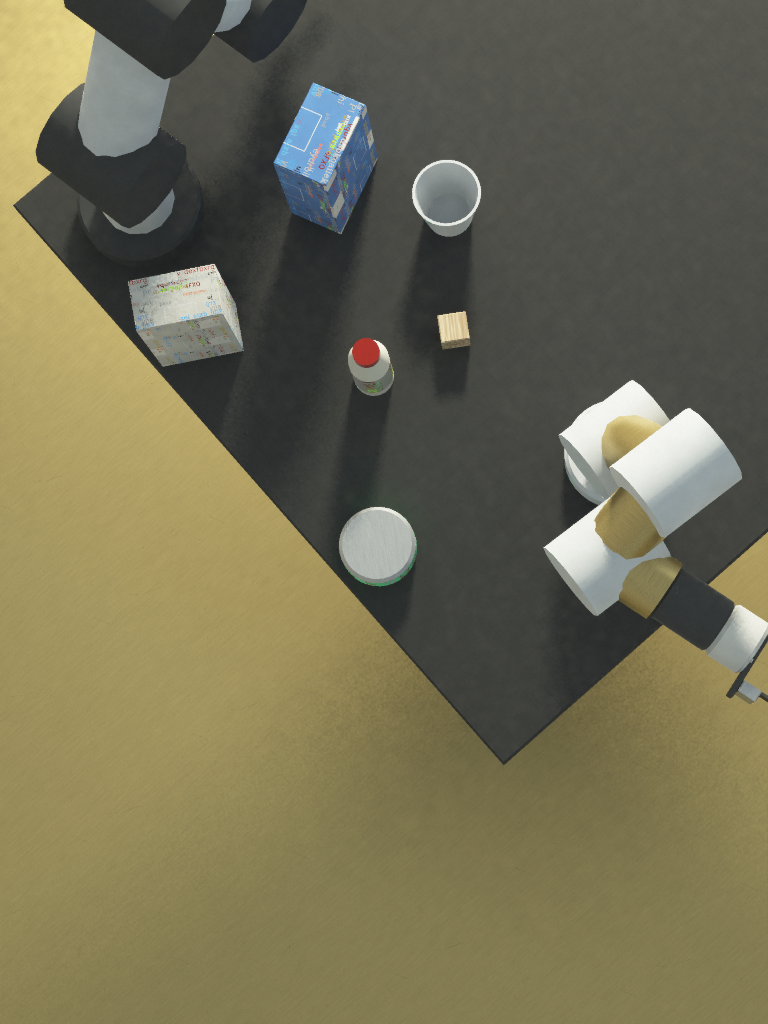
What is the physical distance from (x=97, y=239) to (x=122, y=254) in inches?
1.36

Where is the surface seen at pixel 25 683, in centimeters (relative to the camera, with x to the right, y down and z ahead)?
(-55.1, 26.4, 324.1)

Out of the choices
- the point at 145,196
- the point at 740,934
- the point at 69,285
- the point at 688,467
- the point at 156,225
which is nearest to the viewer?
the point at 688,467

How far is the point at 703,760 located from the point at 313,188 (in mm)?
1257

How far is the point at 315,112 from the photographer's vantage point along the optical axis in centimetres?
226.3

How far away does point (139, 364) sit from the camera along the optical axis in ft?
10.868

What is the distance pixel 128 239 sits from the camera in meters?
2.400

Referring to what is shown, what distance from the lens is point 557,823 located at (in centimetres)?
314.9

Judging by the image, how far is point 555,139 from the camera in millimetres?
2421

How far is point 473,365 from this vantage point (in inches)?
93.84

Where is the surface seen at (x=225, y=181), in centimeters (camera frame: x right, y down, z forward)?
(-18.3, -38.2, 244.0)

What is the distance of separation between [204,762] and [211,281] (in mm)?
1142

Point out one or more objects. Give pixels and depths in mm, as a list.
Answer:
- can [378,546]: 2321 mm

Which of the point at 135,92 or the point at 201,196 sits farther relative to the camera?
the point at 201,196

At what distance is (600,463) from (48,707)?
4.283ft

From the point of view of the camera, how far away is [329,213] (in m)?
2.353

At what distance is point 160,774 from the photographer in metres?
3.203

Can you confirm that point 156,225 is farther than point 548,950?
No
